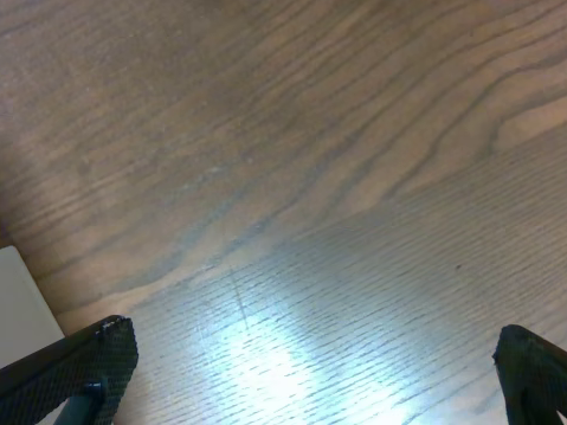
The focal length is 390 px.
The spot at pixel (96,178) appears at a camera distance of 0.260 m.
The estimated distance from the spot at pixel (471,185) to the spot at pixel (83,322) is 0.284 m.
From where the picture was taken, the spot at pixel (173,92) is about 0.247 m away.
